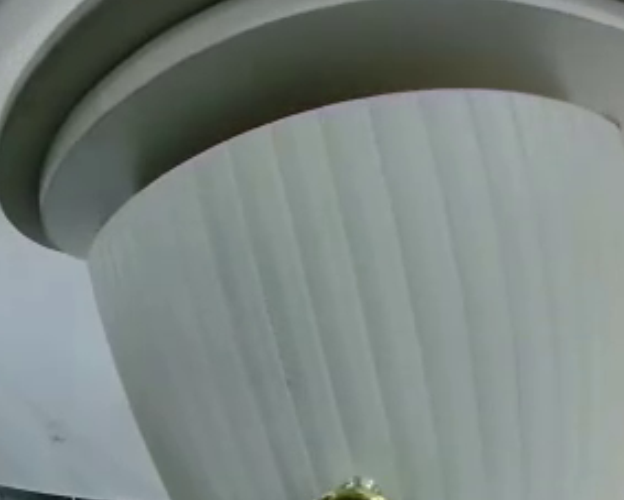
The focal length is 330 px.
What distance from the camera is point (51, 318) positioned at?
3.309 ft

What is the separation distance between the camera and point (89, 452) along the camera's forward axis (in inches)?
38.13

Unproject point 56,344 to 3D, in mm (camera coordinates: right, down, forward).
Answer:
(-892, 257, 1005)

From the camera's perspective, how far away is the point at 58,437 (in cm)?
103.2

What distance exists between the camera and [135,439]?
88.6 centimetres

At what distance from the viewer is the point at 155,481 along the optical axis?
86.6 centimetres

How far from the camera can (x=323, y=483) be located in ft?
0.287

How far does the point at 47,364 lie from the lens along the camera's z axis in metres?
1.028

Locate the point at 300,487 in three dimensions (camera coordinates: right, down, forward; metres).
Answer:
(-0.006, 0.076, 0.090)

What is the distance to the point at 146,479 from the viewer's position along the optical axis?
2.881 ft

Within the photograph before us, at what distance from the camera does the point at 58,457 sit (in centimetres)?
104.4
